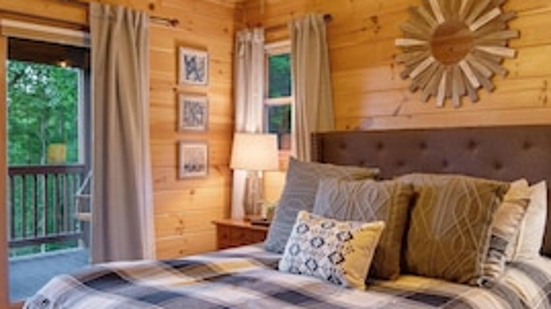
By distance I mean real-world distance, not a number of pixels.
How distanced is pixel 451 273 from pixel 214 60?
109 inches

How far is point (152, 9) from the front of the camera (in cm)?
405

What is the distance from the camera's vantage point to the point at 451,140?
3234mm

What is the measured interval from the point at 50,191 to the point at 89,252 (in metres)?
0.48

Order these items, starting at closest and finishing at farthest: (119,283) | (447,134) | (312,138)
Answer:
(119,283) < (447,134) < (312,138)

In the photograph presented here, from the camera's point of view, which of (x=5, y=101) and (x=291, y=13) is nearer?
(x=5, y=101)

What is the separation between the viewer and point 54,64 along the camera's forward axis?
3.62 m

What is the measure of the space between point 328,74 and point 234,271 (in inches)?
75.5

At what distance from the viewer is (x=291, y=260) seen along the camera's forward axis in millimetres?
2467

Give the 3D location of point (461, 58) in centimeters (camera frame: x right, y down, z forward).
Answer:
(113, -58, 332)

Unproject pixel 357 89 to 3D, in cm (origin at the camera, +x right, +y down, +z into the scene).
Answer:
(57, -46, 384)

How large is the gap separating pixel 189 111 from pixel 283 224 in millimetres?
1633

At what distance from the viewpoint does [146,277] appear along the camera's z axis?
7.54ft

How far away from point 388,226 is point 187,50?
2.42 metres

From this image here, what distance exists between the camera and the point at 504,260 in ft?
7.97

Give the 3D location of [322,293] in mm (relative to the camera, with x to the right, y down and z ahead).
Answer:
(183, 536, 2128)

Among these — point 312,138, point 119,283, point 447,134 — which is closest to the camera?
point 119,283

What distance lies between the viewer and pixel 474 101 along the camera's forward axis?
10.8 feet

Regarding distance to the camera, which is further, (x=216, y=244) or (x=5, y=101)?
(x=216, y=244)

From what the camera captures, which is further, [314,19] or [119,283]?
[314,19]

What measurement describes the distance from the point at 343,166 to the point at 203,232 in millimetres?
1478

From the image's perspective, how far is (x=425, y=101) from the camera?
11.5 ft

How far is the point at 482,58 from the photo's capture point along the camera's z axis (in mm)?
3231
